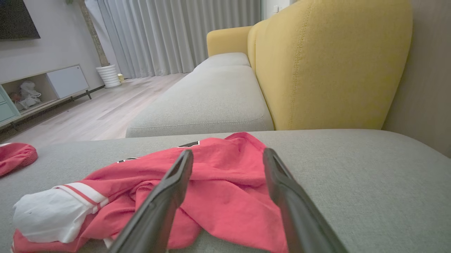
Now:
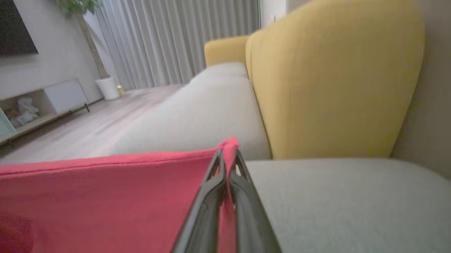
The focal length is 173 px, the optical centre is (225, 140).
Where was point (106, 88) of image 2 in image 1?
[107, 75]
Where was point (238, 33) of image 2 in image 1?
[240, 25]
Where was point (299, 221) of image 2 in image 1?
[304, 164]
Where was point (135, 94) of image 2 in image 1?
[136, 82]
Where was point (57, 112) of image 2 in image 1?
[60, 97]
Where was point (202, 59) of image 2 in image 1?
[203, 50]
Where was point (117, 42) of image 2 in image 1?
[118, 29]
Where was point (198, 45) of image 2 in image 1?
[200, 37]
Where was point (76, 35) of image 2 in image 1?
[78, 21]
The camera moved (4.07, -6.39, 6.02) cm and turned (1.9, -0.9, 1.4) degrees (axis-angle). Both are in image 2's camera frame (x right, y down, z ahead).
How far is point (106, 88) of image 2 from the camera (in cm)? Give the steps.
Match in image 1: (107, 75)
Lens distortion: small
Corrected for the turn = (107, 75) rotated by (-1.9, 0.9, -1.4) degrees = (111, 85)
Disparity in x = 111 - 106 = 5 px, too small to triangulate
Depth ≈ 302.7 cm
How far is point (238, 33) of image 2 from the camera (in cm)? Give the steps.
Match in image 1: (240, 25)
Lens distortion: small
Corrected for the turn = (240, 25) rotated by (-1.9, 0.9, -1.4) degrees = (240, 33)
Disparity in x = 240 - 238 = 2 px, too small to triangulate
Depth ≈ 322.7 cm
